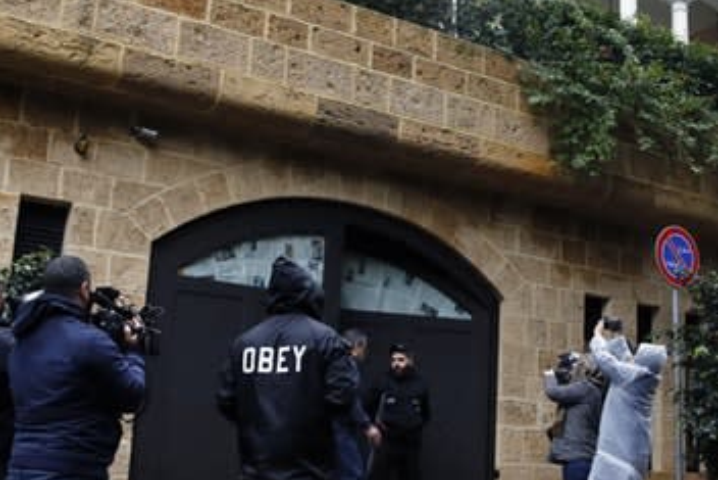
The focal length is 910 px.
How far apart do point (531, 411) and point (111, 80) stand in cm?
523

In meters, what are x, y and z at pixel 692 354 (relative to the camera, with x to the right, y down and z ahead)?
(3.02, 1.03, 8.05)

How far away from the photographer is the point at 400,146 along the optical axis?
8.66m

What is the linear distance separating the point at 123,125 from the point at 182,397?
2.39m

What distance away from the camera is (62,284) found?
12.6ft

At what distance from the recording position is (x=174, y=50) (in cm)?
783

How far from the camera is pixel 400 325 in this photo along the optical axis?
9.23 m

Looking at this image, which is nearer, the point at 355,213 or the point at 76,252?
the point at 76,252

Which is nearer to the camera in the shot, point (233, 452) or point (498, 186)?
point (233, 452)

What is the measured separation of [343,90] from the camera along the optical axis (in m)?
8.51

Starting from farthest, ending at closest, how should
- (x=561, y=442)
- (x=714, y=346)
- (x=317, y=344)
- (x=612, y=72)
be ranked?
(x=612, y=72) → (x=714, y=346) → (x=561, y=442) → (x=317, y=344)

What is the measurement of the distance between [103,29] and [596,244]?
19.2ft

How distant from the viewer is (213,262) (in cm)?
831

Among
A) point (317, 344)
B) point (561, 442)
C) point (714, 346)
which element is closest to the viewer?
point (317, 344)

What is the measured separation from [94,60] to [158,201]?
126 cm

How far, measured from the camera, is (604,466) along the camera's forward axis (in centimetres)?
632

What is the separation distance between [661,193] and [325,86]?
416 cm

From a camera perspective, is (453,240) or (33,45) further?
(453,240)

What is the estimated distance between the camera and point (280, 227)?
337 inches

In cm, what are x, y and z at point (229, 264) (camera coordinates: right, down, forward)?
(-118, 23, 838)

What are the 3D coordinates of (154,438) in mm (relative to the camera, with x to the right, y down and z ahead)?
(-1716, 1663, 7641)

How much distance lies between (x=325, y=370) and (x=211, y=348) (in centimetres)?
436

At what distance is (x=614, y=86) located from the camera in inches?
372
